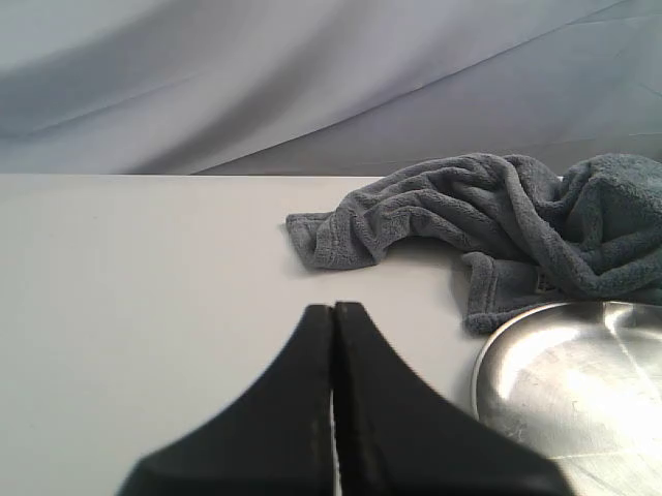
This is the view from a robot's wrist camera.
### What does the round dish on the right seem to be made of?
Shiny metal

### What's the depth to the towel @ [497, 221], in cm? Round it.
47 centimetres

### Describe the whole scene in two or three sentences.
A pale tabletop has crumpled grey towelling at the back right and a shiny, round silver dish in front of it. A dark gripper reaches in from the bottom of the view. Behind the table hangs a plain greyish sheet, and the left side of the tabletop is empty.

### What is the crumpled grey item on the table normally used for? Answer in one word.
Drying

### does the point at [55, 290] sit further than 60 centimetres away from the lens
No

